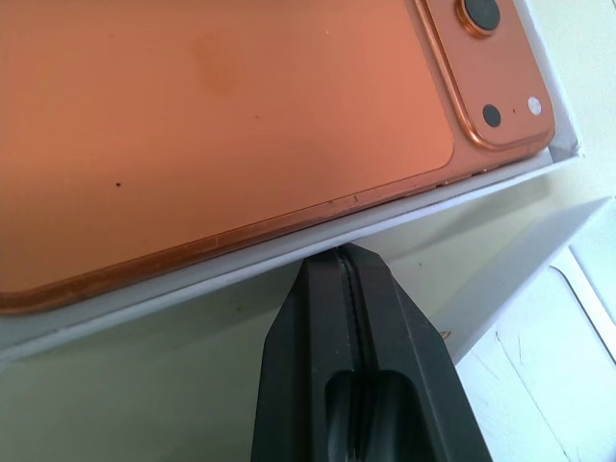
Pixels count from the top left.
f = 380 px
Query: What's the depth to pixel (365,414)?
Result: 6.1 cm
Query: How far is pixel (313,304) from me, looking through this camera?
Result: 6.7 cm
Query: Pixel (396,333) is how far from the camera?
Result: 6.3 cm
